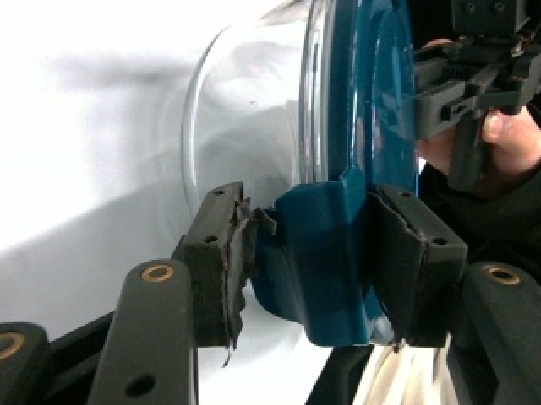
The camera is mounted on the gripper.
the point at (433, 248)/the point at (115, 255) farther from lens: The point at (115, 255)
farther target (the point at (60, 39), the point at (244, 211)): The point at (60, 39)
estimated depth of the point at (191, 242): 78 millimeters
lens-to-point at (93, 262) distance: 128 millimeters
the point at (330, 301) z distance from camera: 100 millimeters
